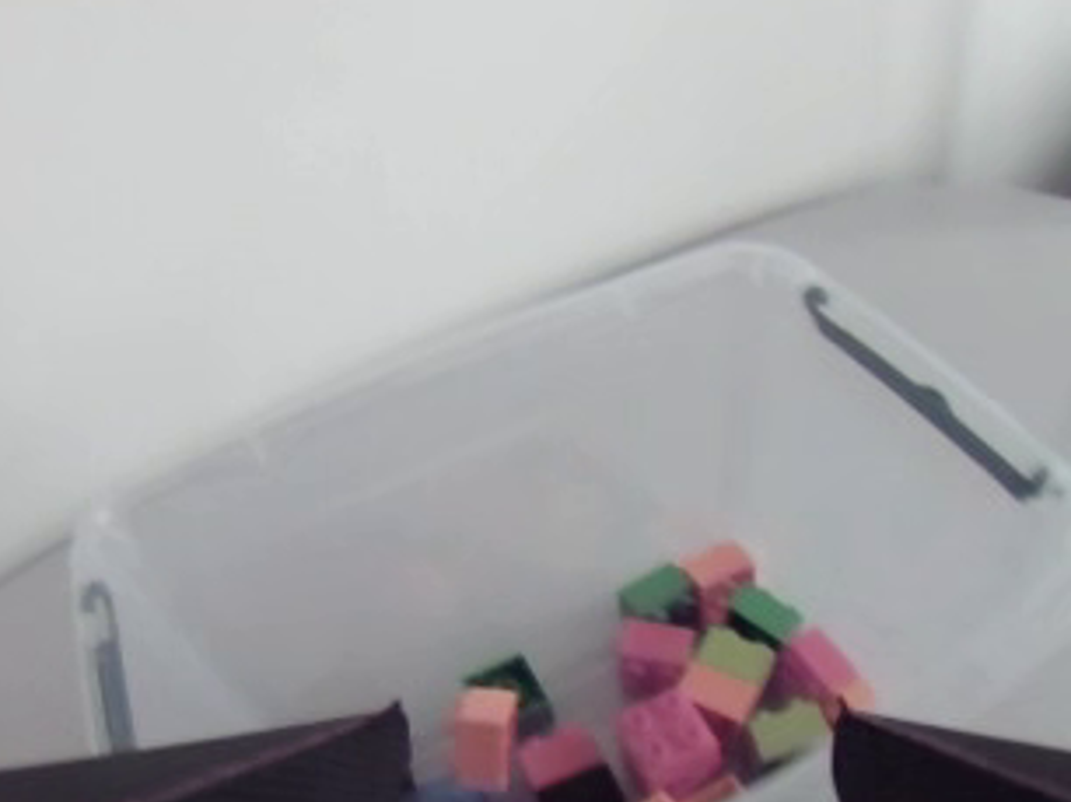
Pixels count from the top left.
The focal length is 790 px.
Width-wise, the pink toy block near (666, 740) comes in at 34 millimeters.
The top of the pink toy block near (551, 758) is 34 millimeters above the table.
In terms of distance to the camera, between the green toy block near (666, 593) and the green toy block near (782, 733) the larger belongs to the green toy block near (666, 593).
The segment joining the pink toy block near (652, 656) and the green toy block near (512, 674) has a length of 65 millimeters.
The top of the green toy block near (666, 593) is 32 millimeters above the table.
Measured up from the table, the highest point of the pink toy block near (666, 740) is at 49 millimeters.
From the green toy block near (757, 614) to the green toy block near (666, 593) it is 44 millimeters.
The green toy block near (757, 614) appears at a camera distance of 355 millimeters.
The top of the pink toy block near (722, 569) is 34 millimeters above the table.
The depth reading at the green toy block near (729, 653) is 343 millimeters.
